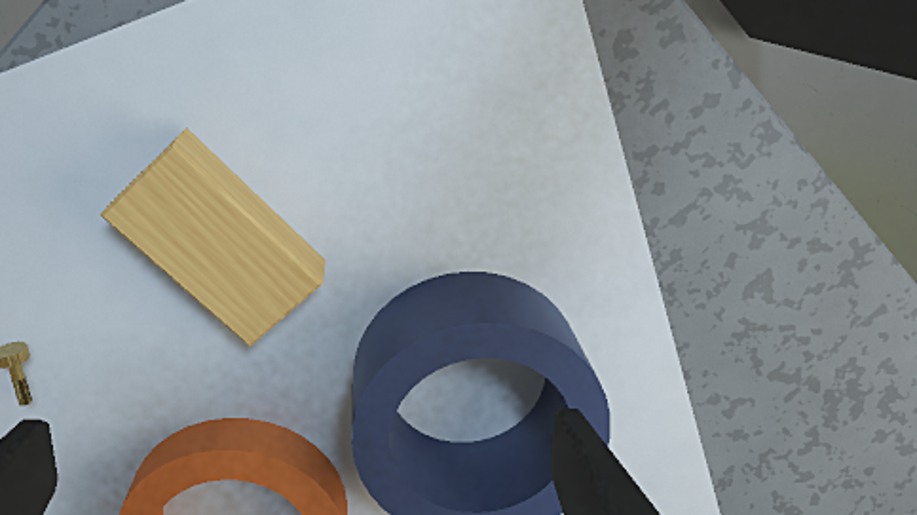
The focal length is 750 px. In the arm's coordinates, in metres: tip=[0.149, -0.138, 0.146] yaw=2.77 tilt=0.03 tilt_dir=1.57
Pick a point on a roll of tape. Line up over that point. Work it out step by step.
Roll of tape: at (483, 470)
Spot straight below the gripper: (342, 105)
Offset right in the image ≈ 0.061 m
Offset up in the image ≈ -0.167 m
Image right, in the arm's axes = (cos(yaw), sin(yaw)) = (cos(2.77), sin(2.77)) = (-0.932, 0.363)
Image up, in the arm's axes = (-sin(yaw), cos(yaw)) = (-0.363, -0.932)
Move = offset right × image right + offset up × image up = 0.061 × (-0.932, 0.363) + (-0.167) × (-0.363, -0.932) = (0.004, 0.178) m
Goal = tip + move = (0.149, -0.138) + (0.004, 0.178) = (0.153, 0.040) m
Length of the move = √(0.004² + 0.178²) = 0.178 m
Lined up to begin with (within 0.02 m)? 0.178 ≥ 0.02, so no
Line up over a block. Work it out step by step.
Block: at (217, 238)
Spot straight below the gripper: (342, 105)
Offset right in the image ≈ -0.051 m
Offset up in the image ≈ -0.048 m
Image right, in the arm's axes = (cos(yaw), sin(yaw)) = (cos(2.77), sin(2.77)) = (-0.932, 0.363)
Image up, in the arm's axes = (-sin(yaw), cos(yaw)) = (-0.363, -0.932)
Move = offset right × image right + offset up × image up = -0.051 × (-0.932, 0.363) + (-0.048) × (-0.363, -0.932) = (0.065, 0.026) m
Goal = tip + move = (0.149, -0.138) + (0.065, 0.026) = (0.214, -0.112) m
Length of the move = √(0.065² + 0.026²) = 0.070 m
Lined up to begin with (within 0.02 m)? 0.070 ≥ 0.02, so no
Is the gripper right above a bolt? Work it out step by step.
Bolt: at (16, 362)
Spot straight below the gripper: (342, 105)
Offset right in the image ≈ -0.147 m
Offset up in the image ≈ -0.110 m
Image right, in the arm's axes = (cos(yaw), sin(yaw)) = (cos(2.77), sin(2.77)) = (-0.932, 0.363)
Image up, in the arm's axes = (-sin(yaw), cos(yaw)) = (-0.363, -0.932)
Move = offset right × image right + offset up × image up = -0.147 × (-0.932, 0.363) + (-0.110) × (-0.363, -0.932) = (0.177, 0.049) m
Goal = tip + move = (0.149, -0.138) + (0.177, 0.049) = (0.326, -0.089) m
Length of the move = √(0.177² + 0.049²) = 0.184 m
Lined up (within 0.02 m)? 0.184 ≥ 0.02, so no
